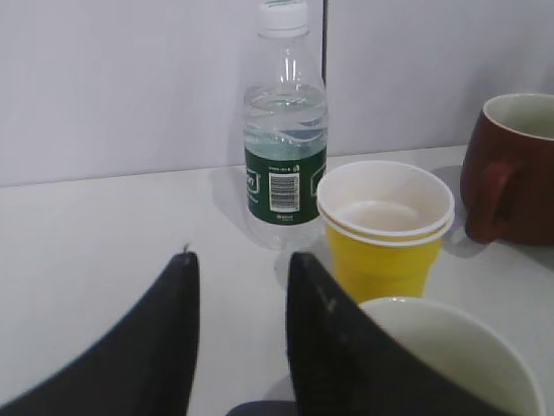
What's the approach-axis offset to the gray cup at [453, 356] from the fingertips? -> 6.0 cm along the approach axis.
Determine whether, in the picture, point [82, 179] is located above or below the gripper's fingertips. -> In the picture, point [82, 179] is above the gripper's fingertips.
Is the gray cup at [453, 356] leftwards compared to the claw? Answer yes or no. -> no
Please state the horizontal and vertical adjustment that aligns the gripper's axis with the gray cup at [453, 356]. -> Move the gripper 8.6 cm right and 7.1 cm down.
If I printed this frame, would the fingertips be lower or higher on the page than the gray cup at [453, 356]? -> In the frame, the fingertips appear higher than the gray cup at [453, 356].
